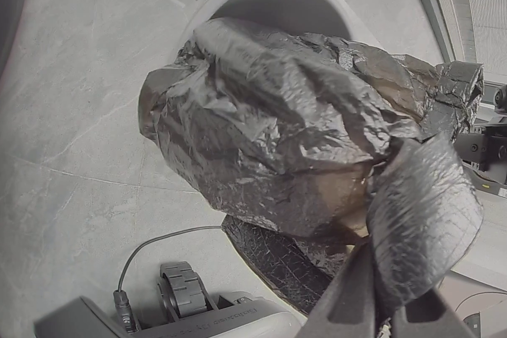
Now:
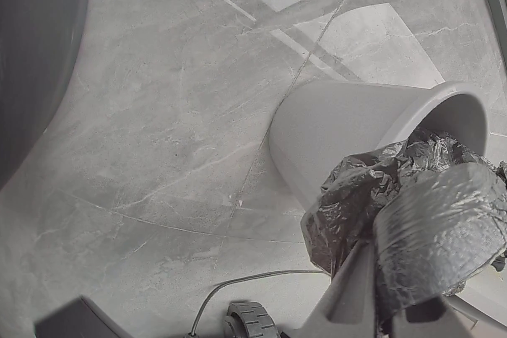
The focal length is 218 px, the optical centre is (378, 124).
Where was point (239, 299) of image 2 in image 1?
[168, 261]
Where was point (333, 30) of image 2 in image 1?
out of view
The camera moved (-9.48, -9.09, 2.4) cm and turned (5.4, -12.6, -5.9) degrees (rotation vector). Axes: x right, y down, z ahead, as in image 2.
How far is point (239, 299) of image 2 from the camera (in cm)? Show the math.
Same point in image 1: (168, 261)
Lens distortion: too large to triangulate
Depth ≈ 31.3 cm
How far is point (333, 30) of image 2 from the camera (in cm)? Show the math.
Same point in image 1: out of view, so can't triangulate
Depth ≈ 32.7 cm
